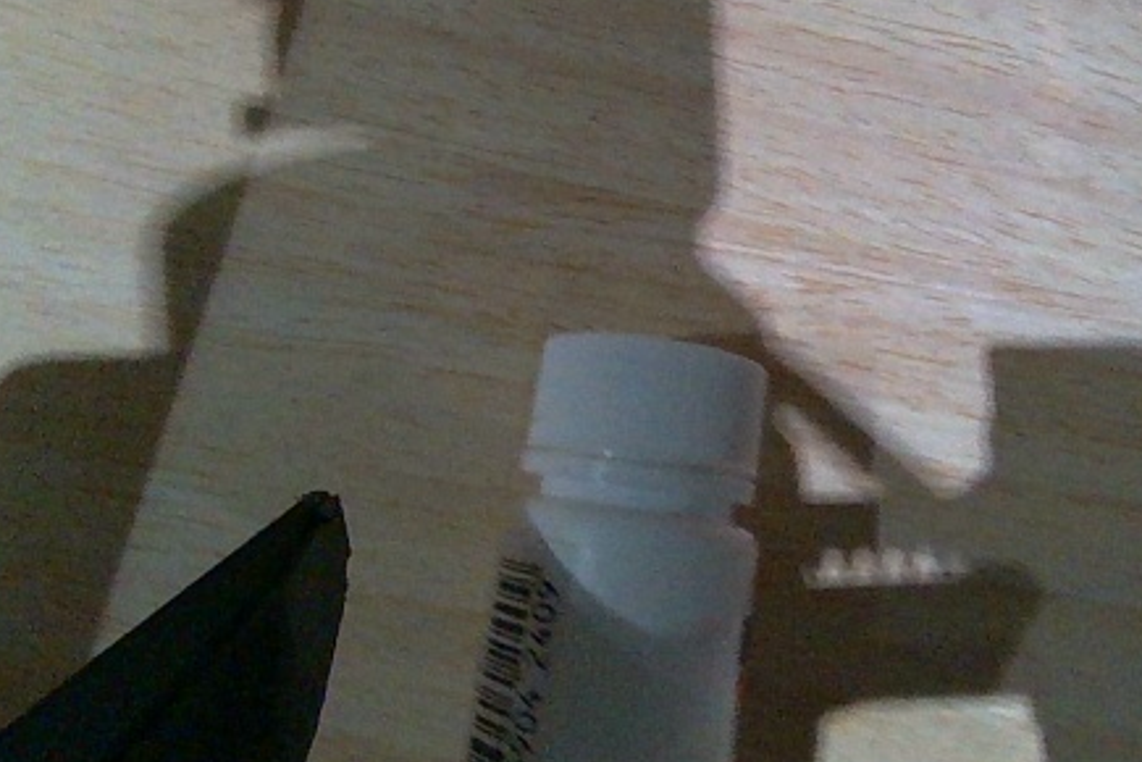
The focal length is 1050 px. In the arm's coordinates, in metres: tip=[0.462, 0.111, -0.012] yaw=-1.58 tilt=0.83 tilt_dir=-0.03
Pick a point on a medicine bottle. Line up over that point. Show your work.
Medicine bottle: pixel (610, 658)
Going straight down, the gripper lands at: (762, 533)
Error right in the image ~ -0.015 m
Error up in the image ~ -0.011 m
Image right, in the arm's axes = (cos(yaw), sin(yaw)) = (cos(-1.58), sin(-1.58)) = (-0.009, -1.000)
Image up, in the arm's axes = (-sin(yaw), cos(yaw)) = (1.000, -0.009)
Move = error right * image right + error up * image up = -0.015 * (-0.009, -1.000) + (-0.011) * (1.000, -0.009) = (-0.011, 0.015) m
Target = tip + move = (0.462, 0.111) + (-0.011, 0.015) = (0.451, 0.126) m
Length of the move = sqrt((-0.011)**2 + 0.015**2) = 0.019 m
Lined up before the move (within 0.02 m)? 0.019 < 0.02, so yes
